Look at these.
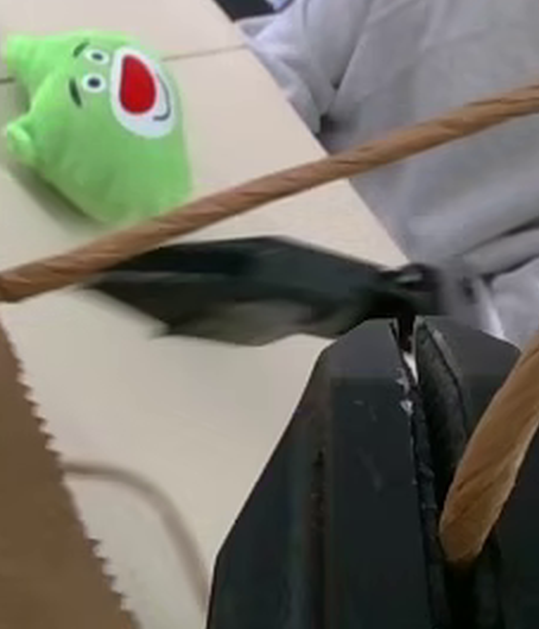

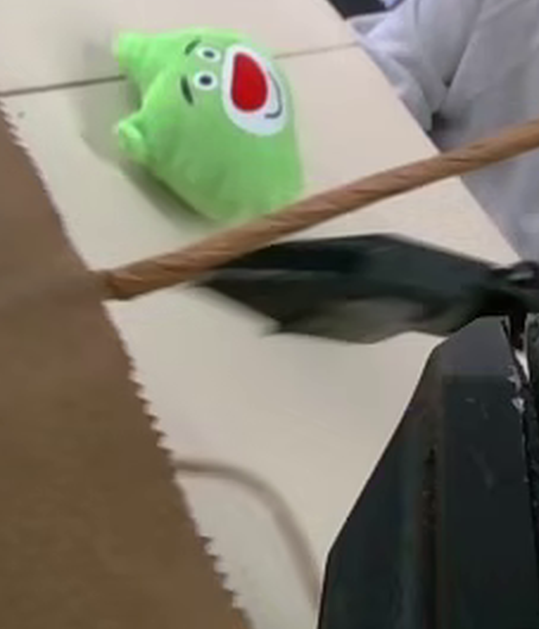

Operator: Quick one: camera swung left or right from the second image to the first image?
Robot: Right
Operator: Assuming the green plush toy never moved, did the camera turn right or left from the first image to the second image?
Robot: Left
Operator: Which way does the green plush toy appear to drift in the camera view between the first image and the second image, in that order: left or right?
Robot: Right
